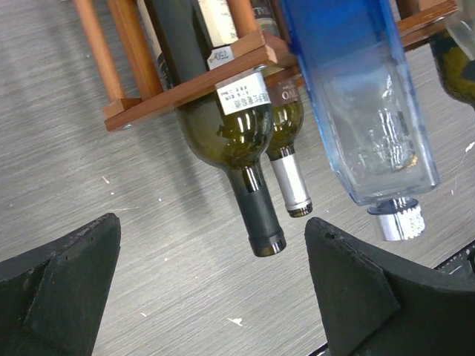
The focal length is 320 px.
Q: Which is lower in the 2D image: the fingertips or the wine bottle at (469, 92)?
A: the fingertips
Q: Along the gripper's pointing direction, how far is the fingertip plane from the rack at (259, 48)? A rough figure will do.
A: ~0.09 metres
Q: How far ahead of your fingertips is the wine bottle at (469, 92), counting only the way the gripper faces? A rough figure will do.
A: ~0.21 metres
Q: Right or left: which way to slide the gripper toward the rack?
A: right
